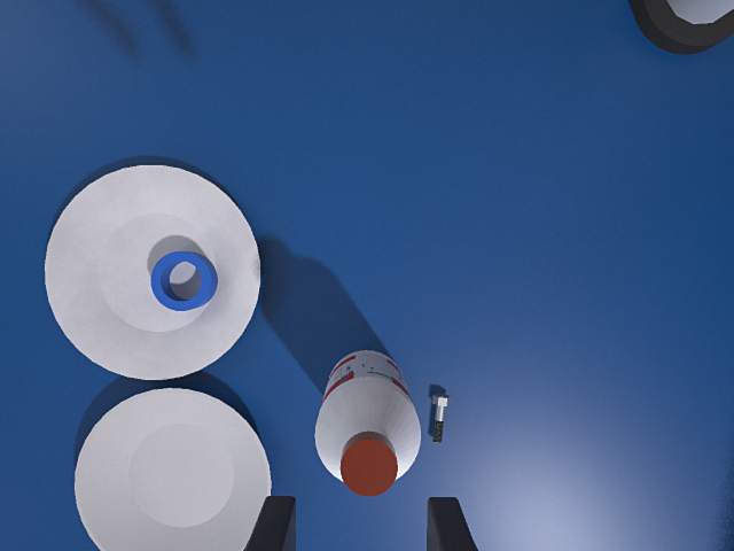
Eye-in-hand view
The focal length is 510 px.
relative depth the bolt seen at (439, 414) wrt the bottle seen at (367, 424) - 13cm
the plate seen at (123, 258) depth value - 42cm
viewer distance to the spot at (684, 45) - 41cm
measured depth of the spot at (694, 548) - 43cm
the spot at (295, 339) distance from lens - 43cm
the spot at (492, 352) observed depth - 43cm
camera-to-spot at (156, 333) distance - 42cm
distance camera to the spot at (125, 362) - 41cm
